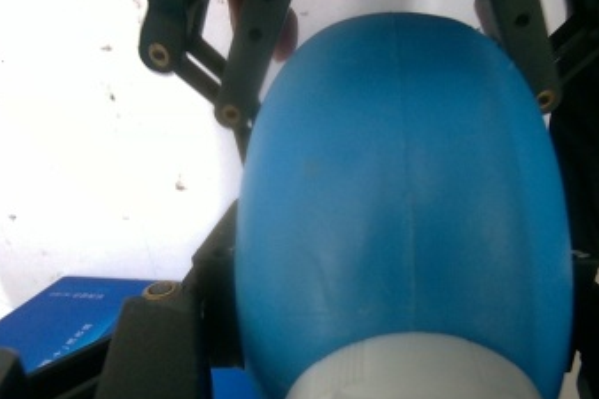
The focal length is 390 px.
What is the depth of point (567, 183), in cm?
35.0
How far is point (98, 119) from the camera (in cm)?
27.4
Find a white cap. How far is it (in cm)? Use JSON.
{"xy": [408, 375], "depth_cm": 5.5}
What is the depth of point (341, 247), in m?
0.063
